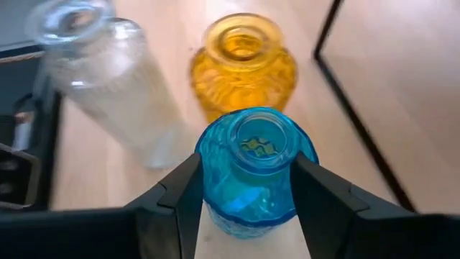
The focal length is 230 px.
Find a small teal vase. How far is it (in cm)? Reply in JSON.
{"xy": [251, 142], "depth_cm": 10.4}
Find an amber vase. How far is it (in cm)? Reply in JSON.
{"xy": [243, 73], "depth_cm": 11.8}
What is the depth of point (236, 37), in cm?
12.8
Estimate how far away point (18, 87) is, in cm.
25.3
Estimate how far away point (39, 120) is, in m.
0.229
